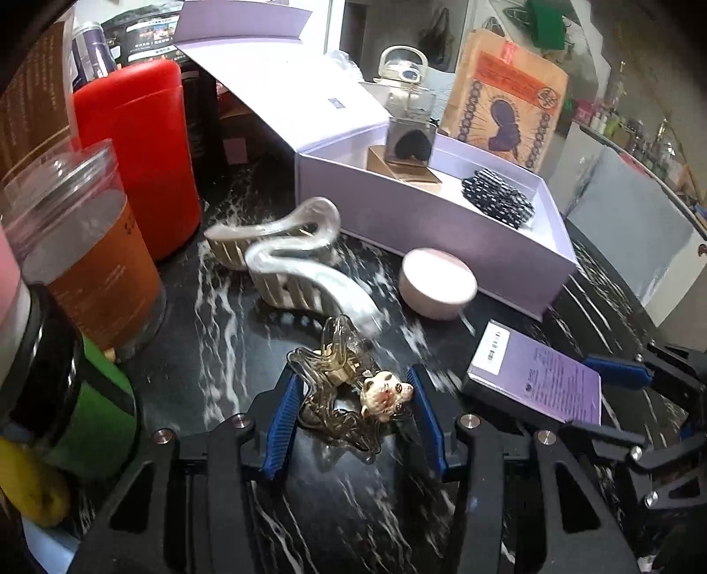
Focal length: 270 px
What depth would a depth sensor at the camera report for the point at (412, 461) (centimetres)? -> 11.0
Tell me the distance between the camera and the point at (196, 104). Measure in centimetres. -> 20.8
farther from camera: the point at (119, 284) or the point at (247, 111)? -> point at (247, 111)
